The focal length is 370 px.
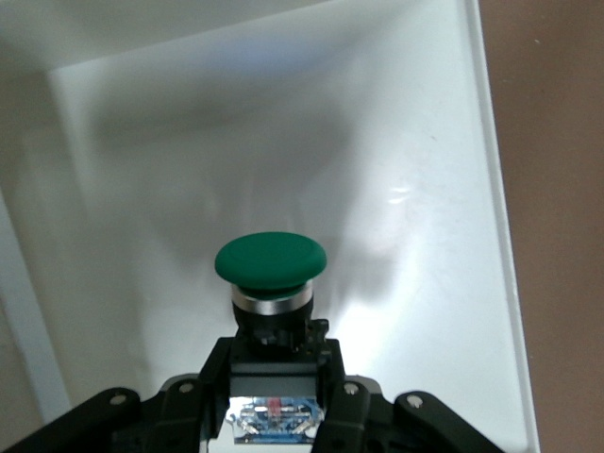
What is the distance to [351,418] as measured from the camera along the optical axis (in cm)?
9.9

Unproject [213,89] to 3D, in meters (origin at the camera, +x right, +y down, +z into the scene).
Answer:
(-0.049, -0.075, 0.197)

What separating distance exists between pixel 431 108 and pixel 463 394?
178 millimetres

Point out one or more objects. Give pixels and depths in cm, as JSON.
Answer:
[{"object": "white drawer floor", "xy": [406, 142], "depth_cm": 21.0}]

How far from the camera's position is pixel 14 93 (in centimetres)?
19.8

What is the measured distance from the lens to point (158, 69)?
195mm

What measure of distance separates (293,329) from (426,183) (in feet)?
0.428

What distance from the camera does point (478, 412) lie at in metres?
0.234

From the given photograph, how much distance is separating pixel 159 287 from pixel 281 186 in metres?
0.094

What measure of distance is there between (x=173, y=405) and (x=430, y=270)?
0.163 meters

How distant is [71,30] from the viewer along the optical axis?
17.3cm

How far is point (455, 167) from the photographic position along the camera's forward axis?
217 mm

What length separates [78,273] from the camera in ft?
0.694

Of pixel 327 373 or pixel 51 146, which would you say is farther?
pixel 51 146

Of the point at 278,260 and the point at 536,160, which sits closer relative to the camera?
the point at 278,260

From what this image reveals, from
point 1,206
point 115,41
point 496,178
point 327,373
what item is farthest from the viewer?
point 496,178

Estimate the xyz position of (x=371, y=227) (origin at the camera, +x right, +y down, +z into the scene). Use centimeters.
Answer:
(3.9, 0.0, 21.3)

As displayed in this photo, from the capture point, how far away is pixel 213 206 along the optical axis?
0.679 ft
